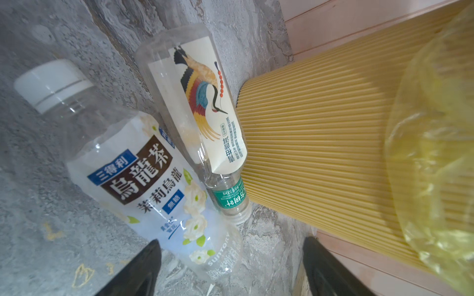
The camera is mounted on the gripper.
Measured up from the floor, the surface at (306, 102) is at 4.3 in.
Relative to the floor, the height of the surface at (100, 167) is 2.2 in.
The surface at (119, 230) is 0.0 in above the floor.
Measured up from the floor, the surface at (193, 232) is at 2.5 in.
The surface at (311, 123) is 4.7 in above the floor.
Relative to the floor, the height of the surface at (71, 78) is 1.7 in.
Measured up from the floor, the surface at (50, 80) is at 1.7 in.
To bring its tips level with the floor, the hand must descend 4.5 in.
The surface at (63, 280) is 0.0 in above the floor.
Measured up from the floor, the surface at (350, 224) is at 6.2 in.
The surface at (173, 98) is 1.8 in above the floor.
